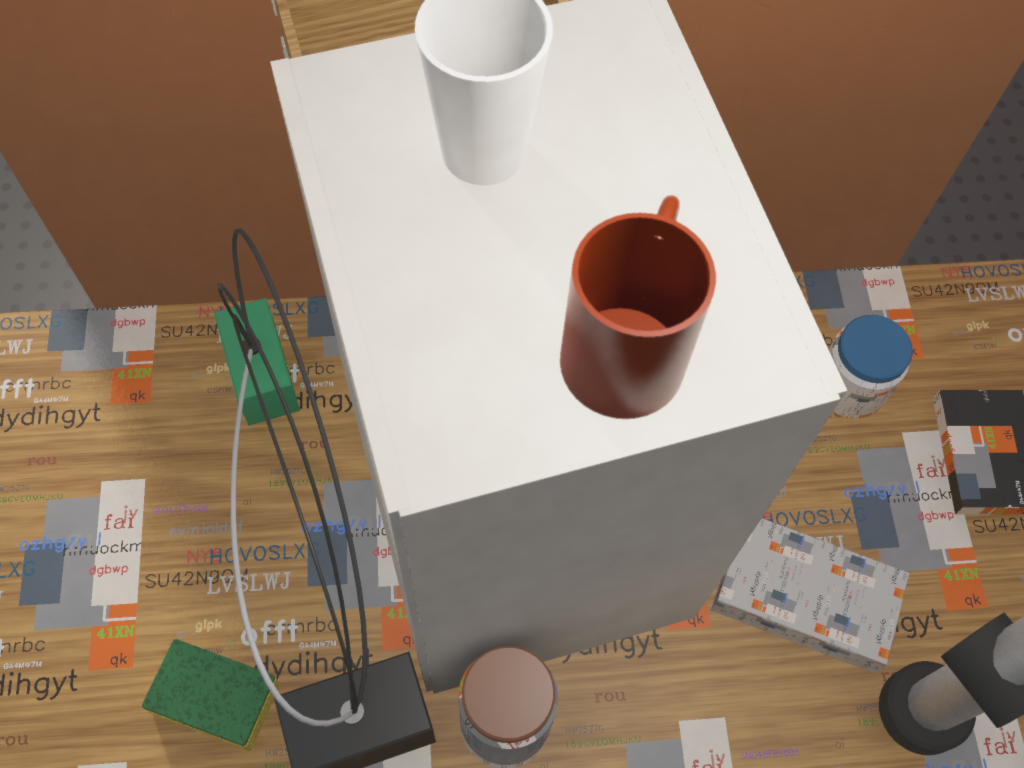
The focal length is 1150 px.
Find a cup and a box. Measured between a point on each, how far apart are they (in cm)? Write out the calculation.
Cup: pixel (483, 106), depth ≈ 62.6 cm
Box: pixel (983, 449), depth ≈ 114.9 cm
Difference in the image plane ≈ 53.2 cm
Depth difference = 114.9 - 62.6 = 52.3 cm
Total distance = sqrt(difference in the image plane^2 + depth difference^2) = sqrt(53.2^2 + 52.3^2) = 74.6 cm
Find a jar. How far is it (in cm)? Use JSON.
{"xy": [870, 363], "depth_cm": 110.6}
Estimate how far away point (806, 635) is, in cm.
105.1
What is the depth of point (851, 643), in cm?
104.5
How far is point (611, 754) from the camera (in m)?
1.034
